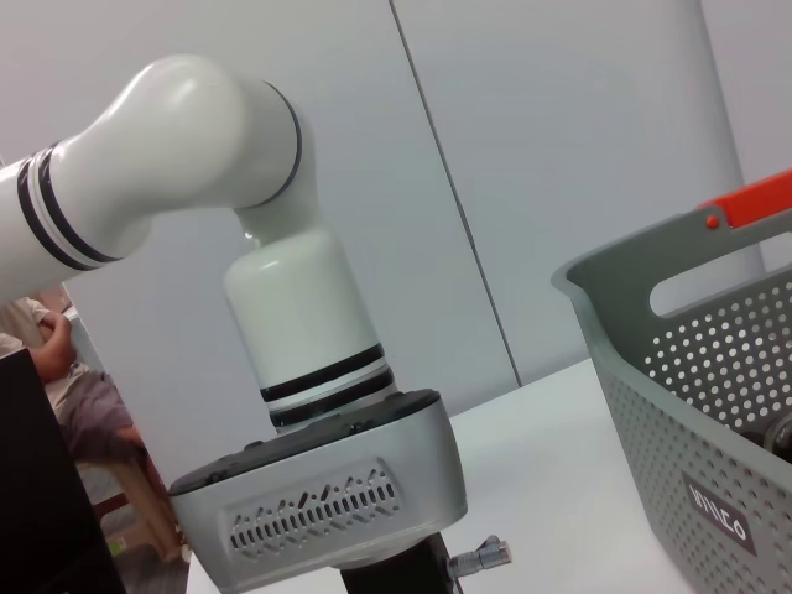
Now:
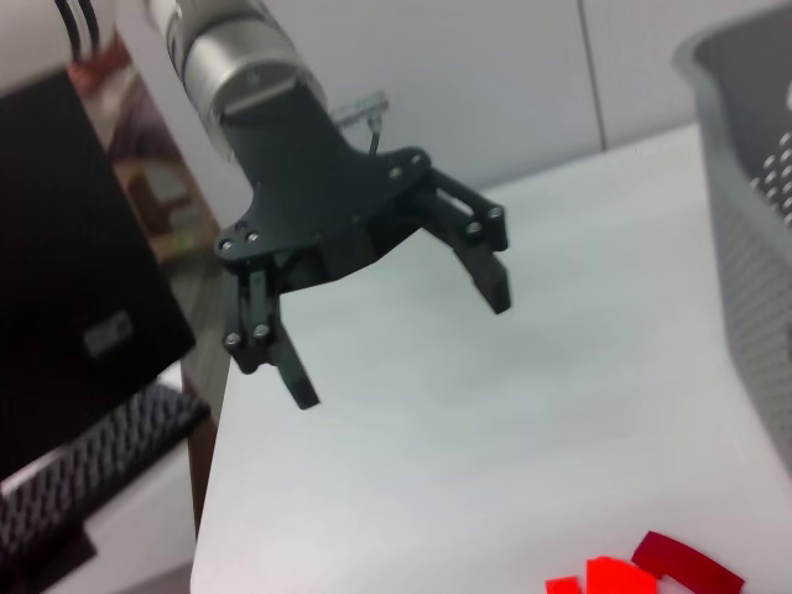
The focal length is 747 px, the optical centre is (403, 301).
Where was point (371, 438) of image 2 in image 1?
out of view
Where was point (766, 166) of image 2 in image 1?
[647, 366]
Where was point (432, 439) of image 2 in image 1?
out of view
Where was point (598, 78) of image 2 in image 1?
[505, 325]
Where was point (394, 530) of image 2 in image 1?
out of view
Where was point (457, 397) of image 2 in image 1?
out of view
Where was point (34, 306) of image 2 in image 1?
out of view
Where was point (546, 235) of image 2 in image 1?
[480, 460]
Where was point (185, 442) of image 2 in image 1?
out of view
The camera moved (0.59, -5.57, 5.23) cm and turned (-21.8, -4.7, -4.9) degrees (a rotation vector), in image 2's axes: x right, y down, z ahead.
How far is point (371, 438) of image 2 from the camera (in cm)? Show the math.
Match in image 1: out of view, so can't triangulate
Depth ≈ 50.5 cm
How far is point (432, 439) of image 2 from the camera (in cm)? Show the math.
Match in image 1: out of view, so can't triangulate
Depth ≈ 48.6 cm
